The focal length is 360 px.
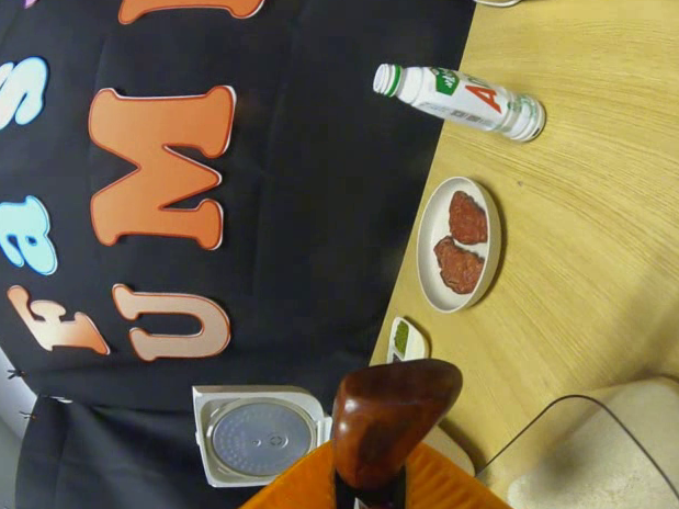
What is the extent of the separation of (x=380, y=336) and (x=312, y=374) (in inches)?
9.27

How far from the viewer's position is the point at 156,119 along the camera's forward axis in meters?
0.55

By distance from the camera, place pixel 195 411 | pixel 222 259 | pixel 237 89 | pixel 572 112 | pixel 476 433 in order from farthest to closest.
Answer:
pixel 222 259 > pixel 237 89 > pixel 195 411 > pixel 476 433 > pixel 572 112

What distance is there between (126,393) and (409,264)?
2.705 feet

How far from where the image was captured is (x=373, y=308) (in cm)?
87.4

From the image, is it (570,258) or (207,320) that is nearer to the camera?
(570,258)

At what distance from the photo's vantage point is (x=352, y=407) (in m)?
0.08

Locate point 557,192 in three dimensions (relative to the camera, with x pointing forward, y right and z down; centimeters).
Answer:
(30.3, 22.0, -7.7)

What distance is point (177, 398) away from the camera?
80.3cm

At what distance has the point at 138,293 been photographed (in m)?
0.69

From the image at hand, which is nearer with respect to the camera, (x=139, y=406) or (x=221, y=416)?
(x=221, y=416)

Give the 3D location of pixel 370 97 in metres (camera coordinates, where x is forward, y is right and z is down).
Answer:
(0.588, 0.051, -0.331)

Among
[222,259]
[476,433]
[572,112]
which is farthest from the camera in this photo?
[222,259]

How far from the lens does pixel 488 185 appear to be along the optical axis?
1.418 ft

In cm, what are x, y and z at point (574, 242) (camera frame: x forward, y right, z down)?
(27.8, 22.0, -1.7)

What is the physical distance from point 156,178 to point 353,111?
405 mm

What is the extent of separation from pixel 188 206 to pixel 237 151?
0.16m

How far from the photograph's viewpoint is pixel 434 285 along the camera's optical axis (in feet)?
1.72

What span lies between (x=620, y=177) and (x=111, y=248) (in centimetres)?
85.8

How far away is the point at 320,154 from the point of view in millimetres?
644

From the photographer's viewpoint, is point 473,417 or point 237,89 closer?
point 473,417

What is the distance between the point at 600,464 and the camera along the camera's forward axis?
0.541ft

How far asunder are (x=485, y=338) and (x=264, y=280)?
20.06 inches
